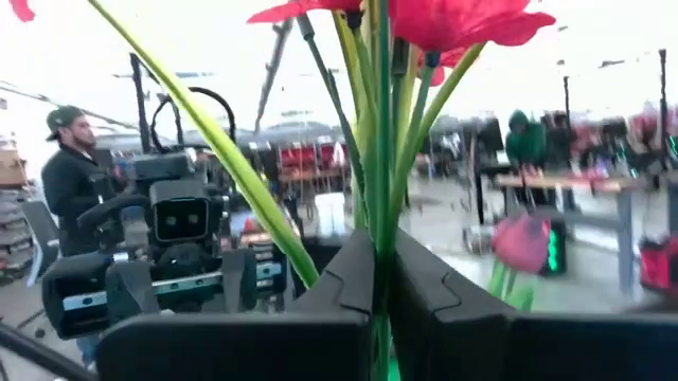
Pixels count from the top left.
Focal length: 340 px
Question: Estimate how far from the lens the point at x=12, y=256 is. I need it in meters.
Answer: 3.74 m.

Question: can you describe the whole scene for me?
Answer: a black gripper is holding a bunch of red flowers by their green stems in a big, bright workshop-like space. there's some dark robotic equipment on the left near a man in a cap, and a blurry background with tables and other people.

Question: Can you see whether the blooms at pixel x=425, y=16 or the person at pixel x=69, y=181 is farther from the camera?
Answer: The person.

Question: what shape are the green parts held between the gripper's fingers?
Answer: long, thin and rod-like

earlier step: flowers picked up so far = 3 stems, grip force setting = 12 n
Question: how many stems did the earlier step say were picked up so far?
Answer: the earlier step said 3 stems were picked up.

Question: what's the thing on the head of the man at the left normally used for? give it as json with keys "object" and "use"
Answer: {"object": "cap", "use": "worn on the head for shade or style"}

